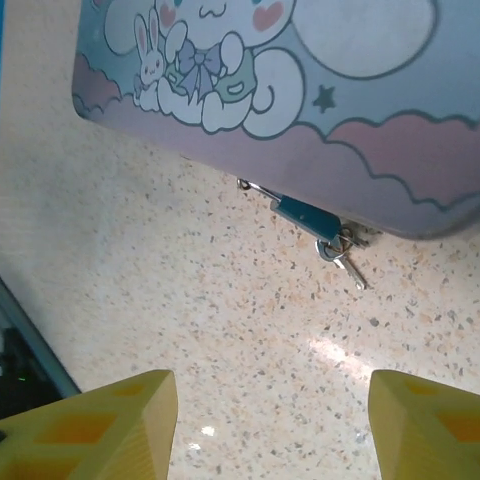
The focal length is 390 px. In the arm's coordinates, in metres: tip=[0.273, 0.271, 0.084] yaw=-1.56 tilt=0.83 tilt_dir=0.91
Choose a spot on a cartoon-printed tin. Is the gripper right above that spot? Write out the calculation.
Cartoon-printed tin: pixel (345, 89)
Where the gripper would land: (400, 335)
Gap right in the picture ≈ 0.022 m, ignoring height (the point only appears left of the landing spot because of the viewpoint)
Gap up in the picture ≈ 0.066 m
Picture right, in the arm's axes = (cos(yaw), sin(yaw)) = (cos(-1.56), sin(-1.56)) = (0.011, -1.000)
Picture up, in the arm's axes = (-sin(yaw), cos(yaw)) = (1.000, 0.011)
Move = gap right × picture right + gap up × picture up = 0.022 × (0.011, -1.000) + 0.066 × (1.000, 0.011) = (0.066, -0.021) m
Goal = tip + move = (0.273, 0.271) + (0.066, -0.021) = (0.339, 0.250) m
Distance to move = √(0.066² + (-0.021)²) = 0.069 m
Lined up (within 0.02 m)? 0.069 ≥ 0.02, so no
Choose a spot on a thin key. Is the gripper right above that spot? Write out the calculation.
Thin key: pixel (347, 265)
Where the gripper would land: (400, 335)
Gap right in the picture ≈ -0.022 m
Gap up in the picture ≈ 0.027 m
Picture right, in the arm's axes = (cos(yaw), sin(yaw)) = (cos(-1.56), sin(-1.56)) = (0.011, -1.000)
Picture up, in the arm's axes = (-sin(yaw), cos(yaw)) = (1.000, 0.011)
Move = gap right × picture right + gap up × picture up = -0.022 × (0.011, -1.000) + 0.027 × (1.000, 0.011) = (0.027, 0.022) m
Goal = tip + move = (0.273, 0.271) + (0.027, 0.022) = (0.300, 0.293) m
Distance to move = √(0.027² + 0.022²) = 0.035 m
Lined up (within 0.02 m)? 0.035 ≥ 0.02, so no
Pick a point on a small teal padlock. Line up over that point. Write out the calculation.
Small teal padlock: pixel (305, 215)
Where the gripper would land: (400, 335)
Gap right in the picture ≈ -0.024 m
Gap up in the picture ≈ 0.046 m
Picture right, in the arm's axes = (cos(yaw), sin(yaw)) = (cos(-1.56), sin(-1.56)) = (0.011, -1.000)
Picture up, in the arm's axes = (-sin(yaw), cos(yaw)) = (1.000, 0.011)
Move = gap right × picture right + gap up × picture up = -0.024 × (0.011, -1.000) + 0.046 × (1.000, 0.011) = (0.046, 0.025) m
Goal = tip + move = (0.273, 0.271) + (0.046, 0.025) = (0.319, 0.296) m
Distance to move = √(0.046² + 0.025²) = 0.052 m
Lined up already (within 0.02 m)? 0.052 ≥ 0.02, so no
